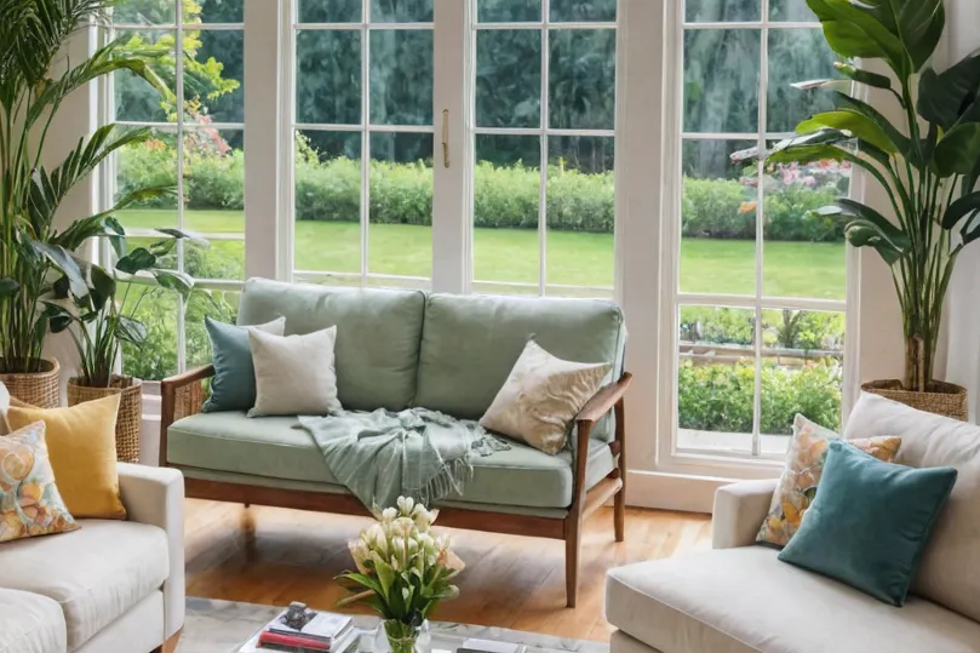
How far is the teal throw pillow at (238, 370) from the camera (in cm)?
514.8
